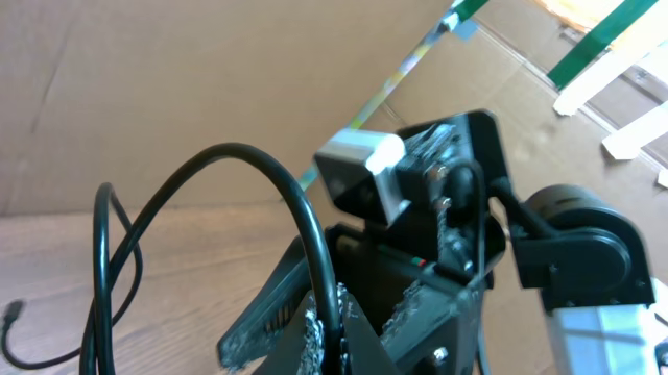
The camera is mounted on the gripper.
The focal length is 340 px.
pixel [561, 259] distance to camera	20.0 centimeters
nearer of pixel [122, 68] and pixel [80, 179]	Pixel [122, 68]
range pixel [598, 210] to pixel [122, 68]	57.9 centimeters
deeper of pixel [186, 188] and pixel [540, 228]	Pixel [186, 188]
d(pixel [139, 116], pixel [186, 188])	24.1 centimeters
viewer distance to pixel [139, 116]	56.4 centimeters
Euclidean distance pixel [540, 228] to pixel [80, 179]	68.4 centimeters
pixel [598, 210] depth from viewpoint	19.7 centimeters
